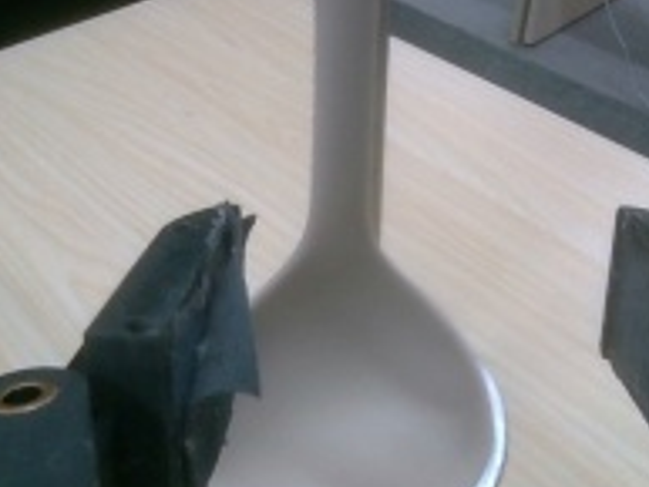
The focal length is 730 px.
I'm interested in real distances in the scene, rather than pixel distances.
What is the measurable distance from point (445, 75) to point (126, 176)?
0.27m

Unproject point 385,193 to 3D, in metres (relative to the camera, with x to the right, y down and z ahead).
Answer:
(0.041, -0.034, 0.486)

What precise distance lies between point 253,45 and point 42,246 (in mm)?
271

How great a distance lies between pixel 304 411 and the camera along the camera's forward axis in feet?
0.71

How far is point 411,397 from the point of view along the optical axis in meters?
0.22

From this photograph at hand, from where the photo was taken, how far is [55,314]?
0.41 metres

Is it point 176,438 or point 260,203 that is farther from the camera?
point 260,203

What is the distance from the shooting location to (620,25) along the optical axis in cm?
213.0

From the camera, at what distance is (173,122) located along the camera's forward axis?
0.54 metres

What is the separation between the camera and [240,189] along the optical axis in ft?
1.60

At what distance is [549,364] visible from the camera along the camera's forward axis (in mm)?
386

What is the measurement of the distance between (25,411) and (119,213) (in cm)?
42.0

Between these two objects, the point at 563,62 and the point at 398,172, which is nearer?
the point at 398,172

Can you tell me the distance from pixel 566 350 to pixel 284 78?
1.048ft

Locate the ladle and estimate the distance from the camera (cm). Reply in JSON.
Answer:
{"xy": [361, 374], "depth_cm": 21.6}

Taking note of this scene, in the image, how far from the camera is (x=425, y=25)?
2.13m

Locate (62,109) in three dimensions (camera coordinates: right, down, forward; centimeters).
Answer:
(-19.7, -10.2, 55.5)

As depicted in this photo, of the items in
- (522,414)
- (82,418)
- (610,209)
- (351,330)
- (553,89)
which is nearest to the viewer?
(82,418)
